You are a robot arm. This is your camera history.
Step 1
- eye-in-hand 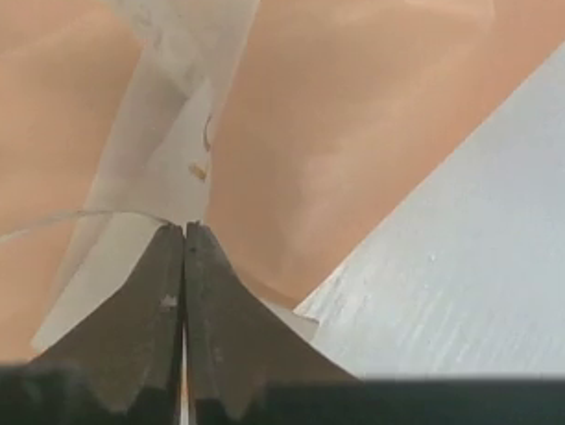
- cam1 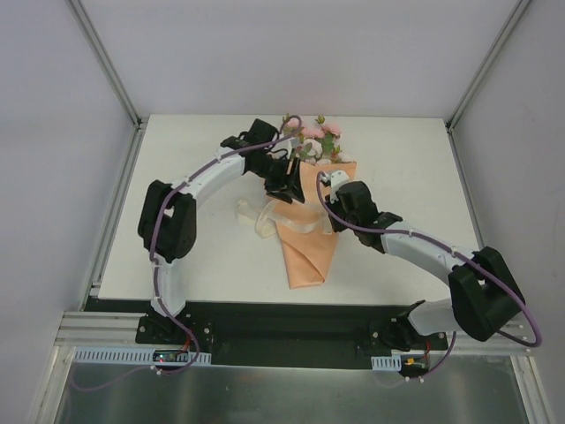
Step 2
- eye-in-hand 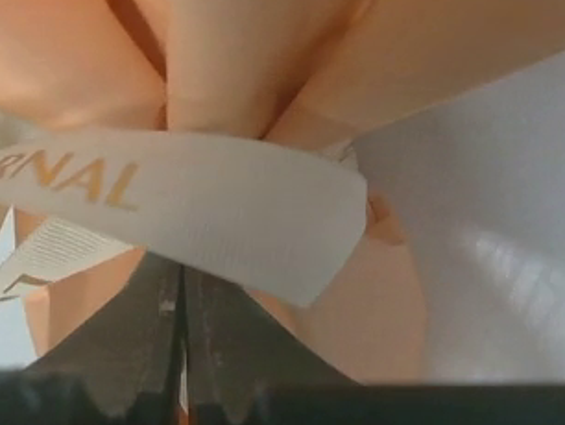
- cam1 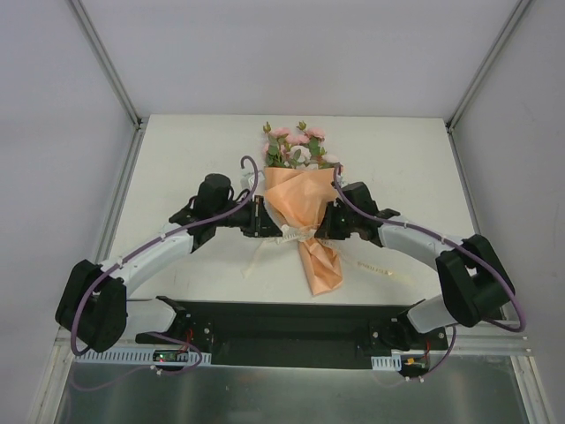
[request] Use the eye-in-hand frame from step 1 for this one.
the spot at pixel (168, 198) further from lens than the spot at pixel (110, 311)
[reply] Yes
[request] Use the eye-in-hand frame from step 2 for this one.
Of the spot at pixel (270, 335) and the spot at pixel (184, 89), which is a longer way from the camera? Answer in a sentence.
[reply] I think the spot at pixel (184, 89).
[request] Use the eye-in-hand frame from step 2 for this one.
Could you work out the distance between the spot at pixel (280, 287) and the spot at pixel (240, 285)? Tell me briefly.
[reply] About 7 mm, straight-line.
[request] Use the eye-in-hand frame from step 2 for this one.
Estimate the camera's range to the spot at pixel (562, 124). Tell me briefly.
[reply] About 156 mm.
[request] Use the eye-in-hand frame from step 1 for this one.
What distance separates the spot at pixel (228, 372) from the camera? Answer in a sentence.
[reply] I'd say 78 mm.
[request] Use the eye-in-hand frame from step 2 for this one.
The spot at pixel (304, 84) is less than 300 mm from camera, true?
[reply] Yes
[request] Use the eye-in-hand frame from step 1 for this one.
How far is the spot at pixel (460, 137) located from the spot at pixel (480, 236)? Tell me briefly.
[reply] About 45 mm, straight-line.
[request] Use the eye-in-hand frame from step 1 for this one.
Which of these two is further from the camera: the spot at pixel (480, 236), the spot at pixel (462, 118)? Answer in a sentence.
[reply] The spot at pixel (480, 236) is further away.
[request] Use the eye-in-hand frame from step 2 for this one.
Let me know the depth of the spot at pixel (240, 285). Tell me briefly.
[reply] 113 mm from the camera.
